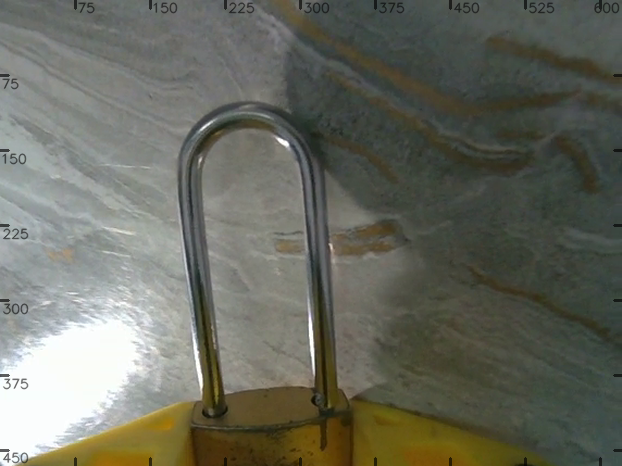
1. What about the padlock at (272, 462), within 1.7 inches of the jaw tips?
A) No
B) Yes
B
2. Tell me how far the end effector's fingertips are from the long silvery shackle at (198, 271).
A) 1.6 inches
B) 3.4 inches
A
